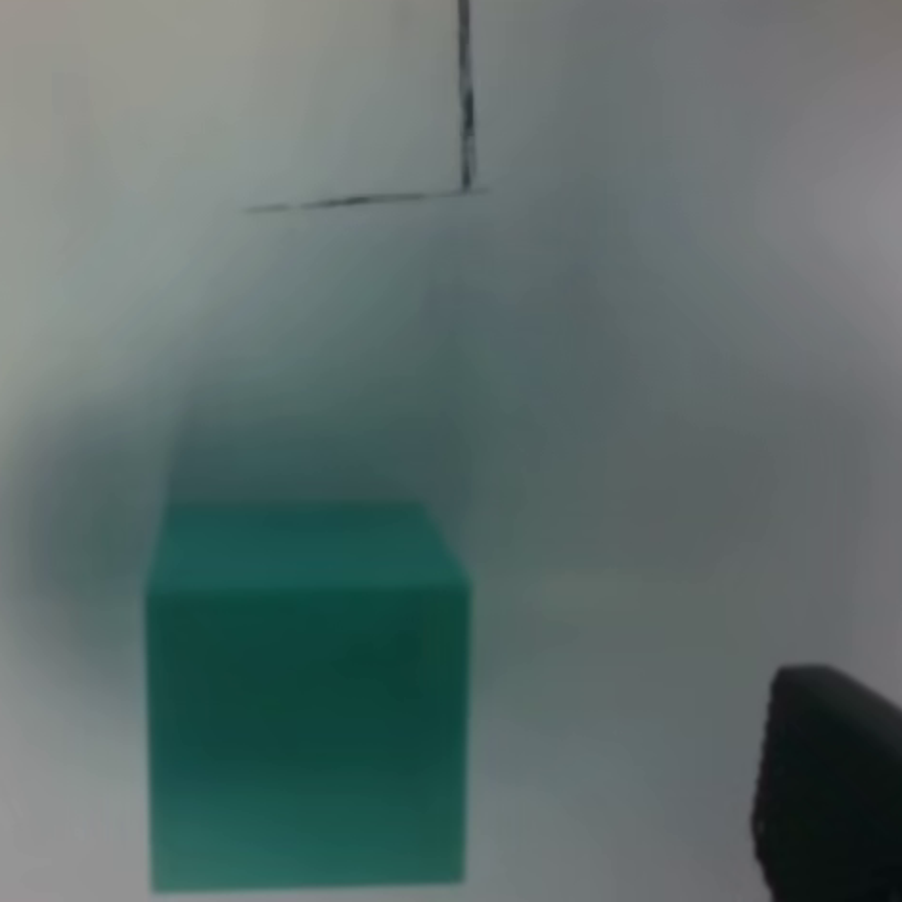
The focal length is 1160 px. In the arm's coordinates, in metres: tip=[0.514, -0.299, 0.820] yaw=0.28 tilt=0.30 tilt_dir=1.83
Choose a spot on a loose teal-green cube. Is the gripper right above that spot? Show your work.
Loose teal-green cube: at (305, 692)
Where the gripper would land: (315, 679)
Offset right in the picture ≈ -0.002 m
Offset up in the picture ≈ -0.002 m
Picture right, in the arm's axes = (cos(yaw), sin(yaw)) = (cos(0.28), sin(0.28)) = (0.961, 0.276)
Picture up, in the arm's axes = (-sin(yaw), cos(yaw)) = (-0.276, 0.961)
Move = offset right * picture right + offset up * picture up = -0.002 * (0.961, 0.276) + (-0.002) * (-0.276, 0.961) = (-0.001, -0.002) m
Goal = tip + move = (0.514, -0.299) + (-0.001, -0.002) = (0.513, -0.301) m
Length of the move = sqrt((-0.001)^2 + (-0.002)^2) = 0.002 m
Lined up (within 0.02 m)? 0.002 < 0.02, so yes
